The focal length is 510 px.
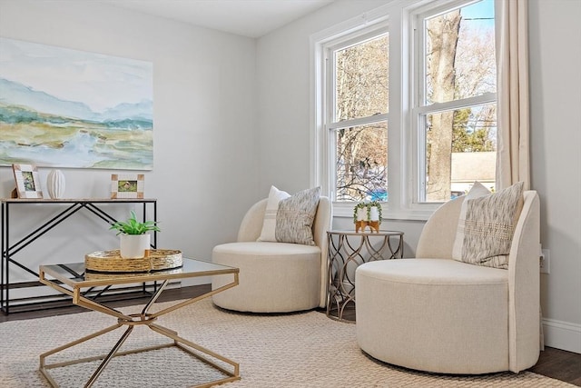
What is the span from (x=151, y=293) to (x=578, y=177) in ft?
10.6

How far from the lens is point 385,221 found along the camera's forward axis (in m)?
3.71

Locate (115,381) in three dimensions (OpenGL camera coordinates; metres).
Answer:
(-0.74, -0.79, -2.14)

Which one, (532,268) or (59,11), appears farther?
(59,11)

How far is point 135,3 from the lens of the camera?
13.8 ft

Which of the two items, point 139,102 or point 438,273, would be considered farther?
point 139,102

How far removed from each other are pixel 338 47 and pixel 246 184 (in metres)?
1.60

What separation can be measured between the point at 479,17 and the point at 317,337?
2.23 m

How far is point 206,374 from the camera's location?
2.23m

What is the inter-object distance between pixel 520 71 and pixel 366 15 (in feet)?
4.77

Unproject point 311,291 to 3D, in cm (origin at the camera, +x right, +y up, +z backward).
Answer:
(15, -66, -346)

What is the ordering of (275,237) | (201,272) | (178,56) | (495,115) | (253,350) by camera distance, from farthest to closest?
(178,56) > (275,237) > (495,115) > (253,350) > (201,272)

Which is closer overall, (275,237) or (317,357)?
(317,357)

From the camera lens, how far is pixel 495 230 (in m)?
2.46

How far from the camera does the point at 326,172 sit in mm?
4348

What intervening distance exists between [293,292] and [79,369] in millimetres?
1475

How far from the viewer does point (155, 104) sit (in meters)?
4.47

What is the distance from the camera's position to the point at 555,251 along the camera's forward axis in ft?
8.72

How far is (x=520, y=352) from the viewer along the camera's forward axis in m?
2.20

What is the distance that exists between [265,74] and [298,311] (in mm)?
2524

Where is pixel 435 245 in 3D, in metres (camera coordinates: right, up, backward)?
(0.83, -0.30, -2.92)

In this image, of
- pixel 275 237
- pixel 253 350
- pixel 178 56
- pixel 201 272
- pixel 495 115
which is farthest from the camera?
pixel 178 56

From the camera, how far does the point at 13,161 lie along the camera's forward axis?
148 inches
